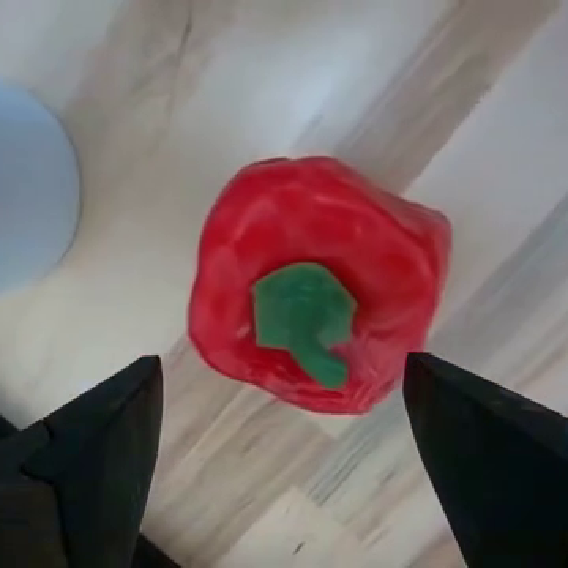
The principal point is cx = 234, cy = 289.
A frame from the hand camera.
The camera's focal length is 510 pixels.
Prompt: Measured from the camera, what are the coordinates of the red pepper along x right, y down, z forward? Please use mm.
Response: (21, 5, 127)

